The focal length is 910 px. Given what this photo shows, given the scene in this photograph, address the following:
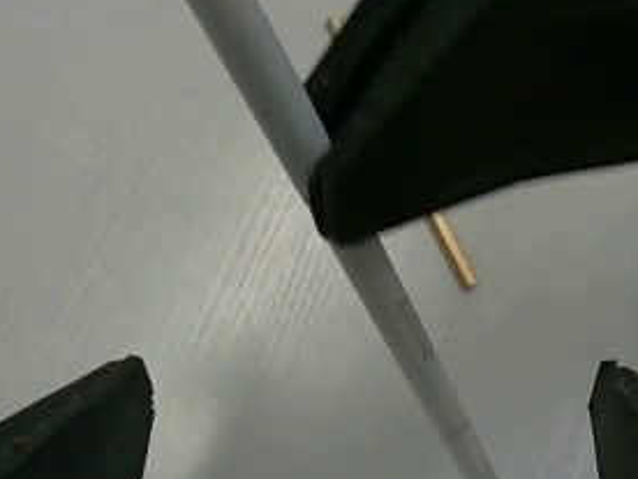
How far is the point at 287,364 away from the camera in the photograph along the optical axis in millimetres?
399

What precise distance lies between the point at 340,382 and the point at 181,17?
0.193 metres

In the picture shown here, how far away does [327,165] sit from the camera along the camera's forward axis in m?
0.112

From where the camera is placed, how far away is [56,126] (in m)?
0.419

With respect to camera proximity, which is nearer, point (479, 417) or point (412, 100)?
point (412, 100)

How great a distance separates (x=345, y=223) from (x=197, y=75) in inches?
13.32

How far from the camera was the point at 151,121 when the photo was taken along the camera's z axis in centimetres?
42.8

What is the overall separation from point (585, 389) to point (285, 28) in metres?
0.230

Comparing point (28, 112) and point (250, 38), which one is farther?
point (28, 112)

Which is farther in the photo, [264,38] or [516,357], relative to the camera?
[516,357]

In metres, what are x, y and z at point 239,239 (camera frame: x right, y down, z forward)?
(-0.035, 0.000, 0.415)

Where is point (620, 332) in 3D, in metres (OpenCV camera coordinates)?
(0.148, 0.045, 0.431)

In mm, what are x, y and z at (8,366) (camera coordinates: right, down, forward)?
(-125, 52, 380)

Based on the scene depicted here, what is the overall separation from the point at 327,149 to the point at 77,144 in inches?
12.74

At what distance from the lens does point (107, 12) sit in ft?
1.454

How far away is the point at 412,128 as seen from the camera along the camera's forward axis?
0.109 meters

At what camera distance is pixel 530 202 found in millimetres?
448

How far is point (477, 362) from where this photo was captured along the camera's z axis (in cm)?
41.4

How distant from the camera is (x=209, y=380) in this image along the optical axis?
0.391m

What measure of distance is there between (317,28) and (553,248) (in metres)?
0.161

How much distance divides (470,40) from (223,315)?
1.014 ft
